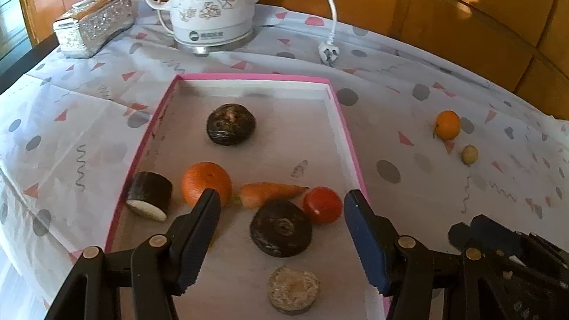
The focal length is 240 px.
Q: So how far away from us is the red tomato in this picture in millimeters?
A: Close to 173 millimetres.
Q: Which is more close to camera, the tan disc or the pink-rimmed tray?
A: It looks like the tan disc is nearer.
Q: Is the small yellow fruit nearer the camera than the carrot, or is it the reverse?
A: The carrot is closer.
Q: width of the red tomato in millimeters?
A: I'd put it at 28 millimetres.
